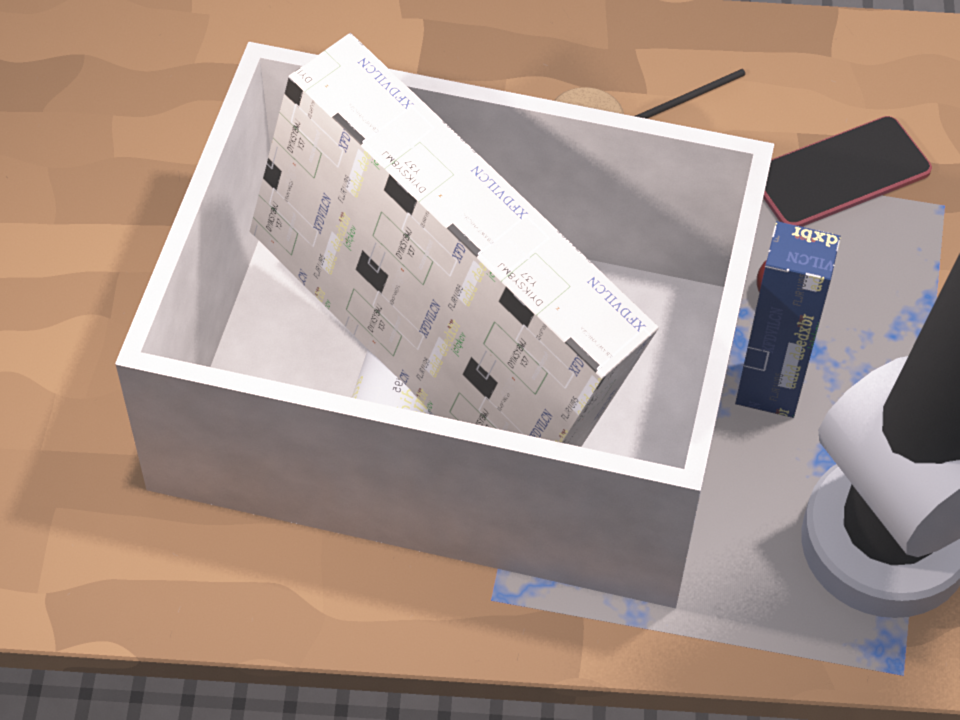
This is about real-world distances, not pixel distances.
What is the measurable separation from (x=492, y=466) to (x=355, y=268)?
0.18 m

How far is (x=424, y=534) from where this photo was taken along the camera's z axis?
4.792 feet

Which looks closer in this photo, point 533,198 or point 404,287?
point 404,287

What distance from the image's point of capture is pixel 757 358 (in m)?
1.50

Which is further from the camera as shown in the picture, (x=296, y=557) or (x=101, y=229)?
(x=101, y=229)

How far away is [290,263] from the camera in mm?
1500

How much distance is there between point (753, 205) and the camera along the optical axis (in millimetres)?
1449

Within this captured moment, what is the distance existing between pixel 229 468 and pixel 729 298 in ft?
1.23

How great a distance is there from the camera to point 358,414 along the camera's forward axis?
53.06 inches

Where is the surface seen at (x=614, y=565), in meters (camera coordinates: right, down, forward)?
(0.095, 0.145, 1.430)

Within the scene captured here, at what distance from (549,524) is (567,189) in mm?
292

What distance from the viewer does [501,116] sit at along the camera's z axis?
4.952 ft

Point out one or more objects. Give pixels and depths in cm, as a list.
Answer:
- box (787, 318): 145.0 cm

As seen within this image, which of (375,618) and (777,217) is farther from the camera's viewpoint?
(777,217)

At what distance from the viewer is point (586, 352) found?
1295 mm

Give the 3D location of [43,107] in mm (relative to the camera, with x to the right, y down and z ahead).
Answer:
(-368, -213, 1713)

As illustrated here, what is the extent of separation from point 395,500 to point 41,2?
63.1cm

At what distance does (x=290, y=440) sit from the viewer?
54.93 inches
